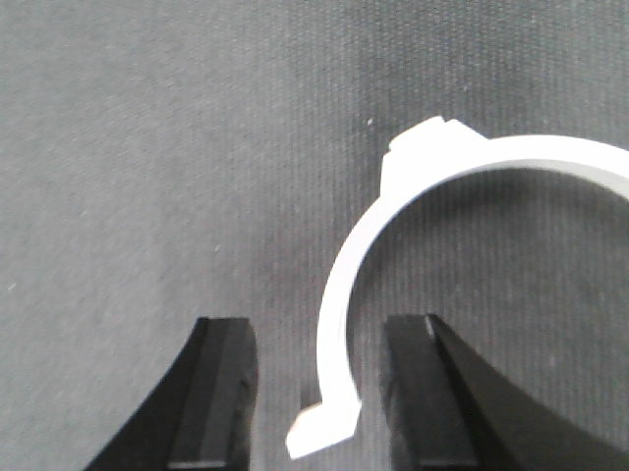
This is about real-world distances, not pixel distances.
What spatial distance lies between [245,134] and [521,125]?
8.7 cm

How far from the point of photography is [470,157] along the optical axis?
13.9 centimetres

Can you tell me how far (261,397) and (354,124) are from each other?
9.3cm

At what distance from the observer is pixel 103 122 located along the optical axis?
0.18 m

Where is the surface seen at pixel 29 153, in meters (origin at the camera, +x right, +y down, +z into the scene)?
(-0.107, -0.025, 0.184)

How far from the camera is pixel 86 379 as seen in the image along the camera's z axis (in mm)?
178

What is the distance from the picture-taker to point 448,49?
0.15 metres

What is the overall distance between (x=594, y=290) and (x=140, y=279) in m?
0.15

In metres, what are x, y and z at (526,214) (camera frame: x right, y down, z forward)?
(0.062, -0.002, 0.145)

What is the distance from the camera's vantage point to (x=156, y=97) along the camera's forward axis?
173 millimetres

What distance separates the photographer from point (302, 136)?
0.528 feet

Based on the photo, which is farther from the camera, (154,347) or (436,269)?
(154,347)

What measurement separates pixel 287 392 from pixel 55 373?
0.09m

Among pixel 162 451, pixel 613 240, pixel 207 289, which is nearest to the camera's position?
pixel 162 451

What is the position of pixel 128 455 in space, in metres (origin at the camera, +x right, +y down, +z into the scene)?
(-0.027, 0.034, 0.071)

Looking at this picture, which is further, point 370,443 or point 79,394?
point 79,394

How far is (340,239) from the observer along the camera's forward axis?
0.517 feet

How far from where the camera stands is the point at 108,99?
17.7 cm

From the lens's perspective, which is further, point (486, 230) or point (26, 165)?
point (26, 165)

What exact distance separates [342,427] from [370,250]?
5.4cm

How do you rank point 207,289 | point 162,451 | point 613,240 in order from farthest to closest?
point 207,289 > point 613,240 > point 162,451

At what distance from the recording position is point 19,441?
0.18 meters

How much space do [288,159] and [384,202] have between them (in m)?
0.04
